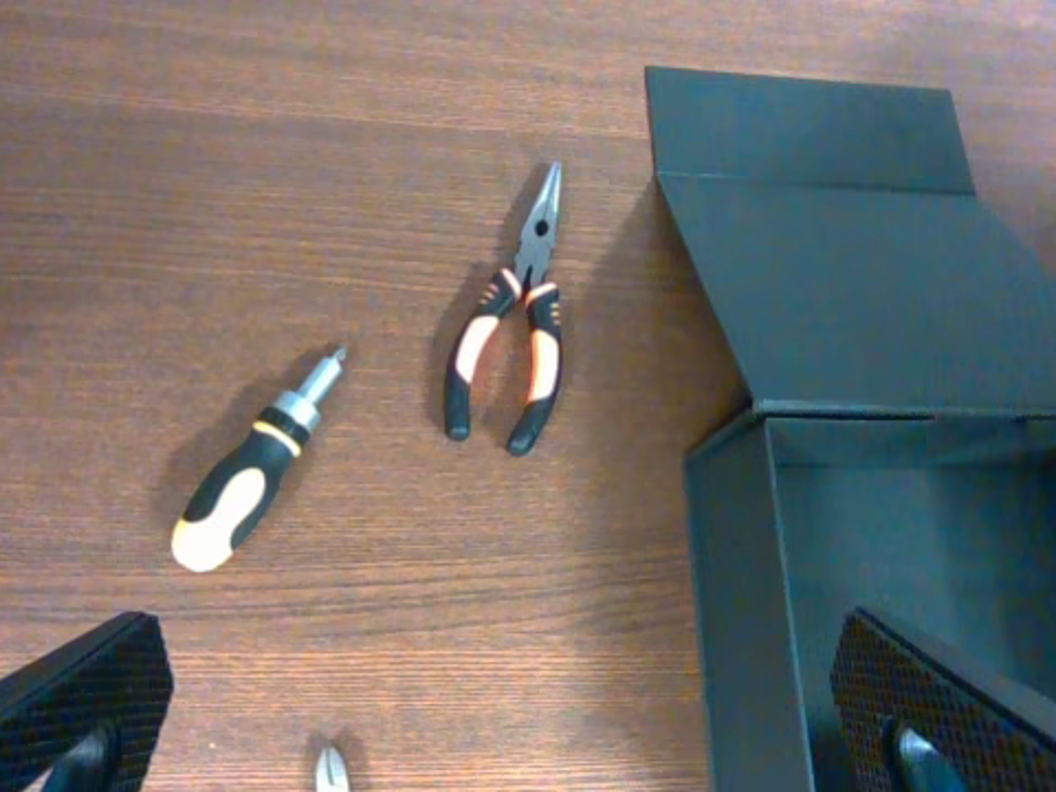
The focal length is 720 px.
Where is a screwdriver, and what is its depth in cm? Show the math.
Position in the image: (232, 498)
Opposite edges: (188, 566), (327, 357)
Apparent size = √((327 − 188)² + (566 − 357)²) = 251 px
Real size ≈ 10.9 cm
Depth = focal length × real size ÷ apparent size = 720 × 10.9 ÷ 251 = 31.3 cm
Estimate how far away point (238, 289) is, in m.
0.36
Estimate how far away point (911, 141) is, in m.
0.44
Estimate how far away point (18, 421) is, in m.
0.33
